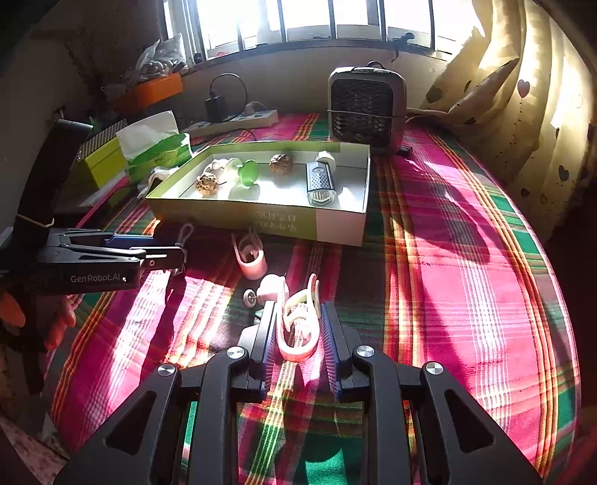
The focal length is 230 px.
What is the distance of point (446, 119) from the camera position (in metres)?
0.372

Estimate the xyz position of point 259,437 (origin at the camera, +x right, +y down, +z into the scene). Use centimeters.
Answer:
(-2.0, 10.4, 9.5)

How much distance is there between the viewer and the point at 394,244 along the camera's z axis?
0.605ft

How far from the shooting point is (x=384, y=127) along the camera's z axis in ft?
0.853

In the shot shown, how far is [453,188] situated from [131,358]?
38.3cm

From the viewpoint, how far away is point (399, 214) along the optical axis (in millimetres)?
211

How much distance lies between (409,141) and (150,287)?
0.456 meters

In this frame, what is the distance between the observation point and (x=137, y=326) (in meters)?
0.151

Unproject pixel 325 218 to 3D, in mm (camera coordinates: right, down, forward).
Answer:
(22, -25, 173)

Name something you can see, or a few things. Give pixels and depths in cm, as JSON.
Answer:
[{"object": "white knob", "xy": [267, 289], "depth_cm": 13.9}, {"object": "pale pink ear-hook clip", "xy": [299, 325], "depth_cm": 10.8}]

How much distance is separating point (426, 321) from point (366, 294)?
0.159 feet

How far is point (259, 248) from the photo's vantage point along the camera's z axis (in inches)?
6.87

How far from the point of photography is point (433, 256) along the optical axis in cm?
17.0

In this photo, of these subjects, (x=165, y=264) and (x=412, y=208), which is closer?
(x=165, y=264)

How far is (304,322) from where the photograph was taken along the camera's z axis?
4.23 inches

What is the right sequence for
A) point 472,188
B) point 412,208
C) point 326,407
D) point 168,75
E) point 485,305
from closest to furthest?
point 326,407 → point 485,305 → point 412,208 → point 472,188 → point 168,75

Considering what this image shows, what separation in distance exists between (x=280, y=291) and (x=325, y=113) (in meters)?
0.546

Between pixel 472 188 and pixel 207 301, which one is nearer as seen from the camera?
pixel 207 301
